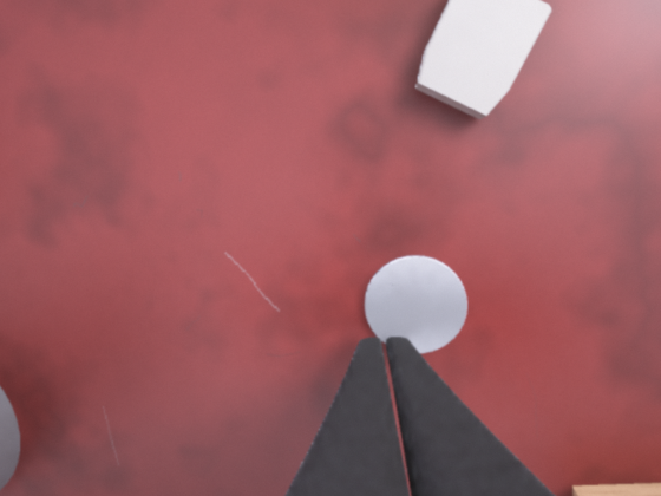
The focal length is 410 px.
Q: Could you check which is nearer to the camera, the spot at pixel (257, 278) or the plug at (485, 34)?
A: the plug at (485, 34)
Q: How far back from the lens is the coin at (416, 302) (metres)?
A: 0.10 m
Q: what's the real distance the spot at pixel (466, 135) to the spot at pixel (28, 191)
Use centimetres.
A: 11 cm
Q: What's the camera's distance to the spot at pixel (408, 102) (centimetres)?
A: 9 cm
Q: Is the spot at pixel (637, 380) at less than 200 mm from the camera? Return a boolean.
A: true
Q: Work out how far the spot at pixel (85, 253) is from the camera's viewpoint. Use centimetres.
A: 11 cm
